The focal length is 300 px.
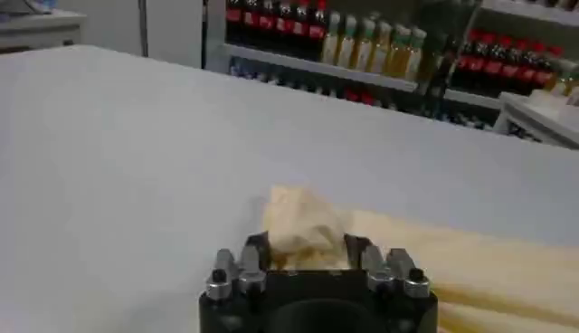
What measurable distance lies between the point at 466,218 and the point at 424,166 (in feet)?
0.360

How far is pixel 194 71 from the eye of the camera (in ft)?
1.969

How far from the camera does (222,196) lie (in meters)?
0.277

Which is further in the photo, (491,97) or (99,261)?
(491,97)

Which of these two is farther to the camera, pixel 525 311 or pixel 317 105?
pixel 317 105

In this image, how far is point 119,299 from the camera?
0.176 metres

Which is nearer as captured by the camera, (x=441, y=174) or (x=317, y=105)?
(x=441, y=174)

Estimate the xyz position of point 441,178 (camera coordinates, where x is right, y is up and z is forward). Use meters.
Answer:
(0.197, -0.011, 0.389)

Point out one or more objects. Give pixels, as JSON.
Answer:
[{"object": "T-shirt", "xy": [470, 261]}]

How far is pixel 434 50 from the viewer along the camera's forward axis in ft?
3.899

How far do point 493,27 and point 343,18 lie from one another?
29.57 inches

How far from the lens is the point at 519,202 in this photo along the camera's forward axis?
37.3 cm

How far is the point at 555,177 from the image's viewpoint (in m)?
0.461

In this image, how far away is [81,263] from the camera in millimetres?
192

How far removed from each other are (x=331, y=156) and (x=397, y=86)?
1.055 m

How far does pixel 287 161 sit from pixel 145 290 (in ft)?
0.691

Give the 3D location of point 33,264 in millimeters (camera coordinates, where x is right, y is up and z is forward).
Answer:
(-161, -59, 185)

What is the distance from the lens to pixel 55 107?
0.372m
